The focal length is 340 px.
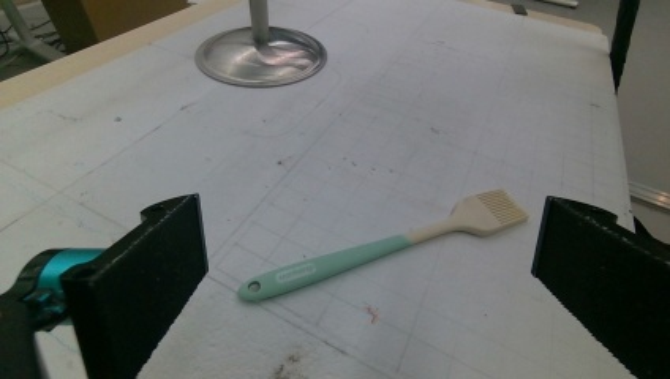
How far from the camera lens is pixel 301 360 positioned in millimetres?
174

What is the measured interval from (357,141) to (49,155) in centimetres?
24.4

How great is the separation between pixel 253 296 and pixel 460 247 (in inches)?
5.37

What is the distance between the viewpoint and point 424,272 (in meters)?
0.21

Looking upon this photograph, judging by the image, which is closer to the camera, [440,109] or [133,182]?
[133,182]

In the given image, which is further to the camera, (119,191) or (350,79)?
(350,79)

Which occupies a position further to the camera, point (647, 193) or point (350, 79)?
point (647, 193)

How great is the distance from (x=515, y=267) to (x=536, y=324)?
0.04m

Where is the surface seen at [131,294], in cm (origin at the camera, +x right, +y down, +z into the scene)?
(-3.9, 2.0, 6.5)

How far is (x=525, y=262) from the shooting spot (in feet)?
0.73

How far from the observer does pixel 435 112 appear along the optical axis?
1.109 ft

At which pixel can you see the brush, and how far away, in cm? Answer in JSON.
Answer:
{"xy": [380, 250], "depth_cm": 22.0}

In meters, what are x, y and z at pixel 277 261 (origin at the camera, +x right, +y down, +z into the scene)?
(-0.036, 0.045, 0.213)

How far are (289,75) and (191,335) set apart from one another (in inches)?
10.76

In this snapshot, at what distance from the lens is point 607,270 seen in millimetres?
64

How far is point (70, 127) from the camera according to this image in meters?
0.29

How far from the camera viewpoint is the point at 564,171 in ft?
0.95

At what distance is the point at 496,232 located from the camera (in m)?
0.24
